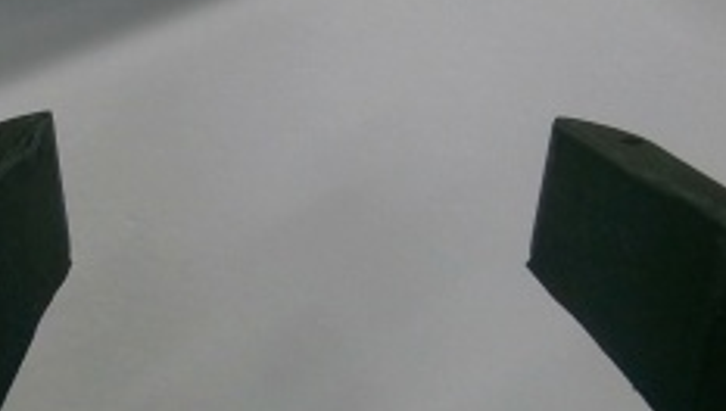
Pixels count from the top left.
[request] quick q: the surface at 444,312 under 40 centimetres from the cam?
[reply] Yep.
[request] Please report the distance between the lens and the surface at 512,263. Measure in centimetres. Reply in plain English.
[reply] The camera sees the surface at 512,263 at a depth of 19 centimetres.
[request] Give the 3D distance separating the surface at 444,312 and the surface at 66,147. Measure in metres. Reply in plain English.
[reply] Straight-line distance, the surface at 444,312 to the surface at 66,147: 0.11 metres.
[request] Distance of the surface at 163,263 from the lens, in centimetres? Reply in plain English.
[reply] Seen from the camera, the surface at 163,263 lies at a depth of 17 centimetres.
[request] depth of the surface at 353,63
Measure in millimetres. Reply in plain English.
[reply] The surface at 353,63 appears at a camera distance of 214 millimetres.
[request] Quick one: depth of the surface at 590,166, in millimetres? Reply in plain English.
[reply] Relative to the camera, the surface at 590,166 sits at a depth of 100 millimetres.
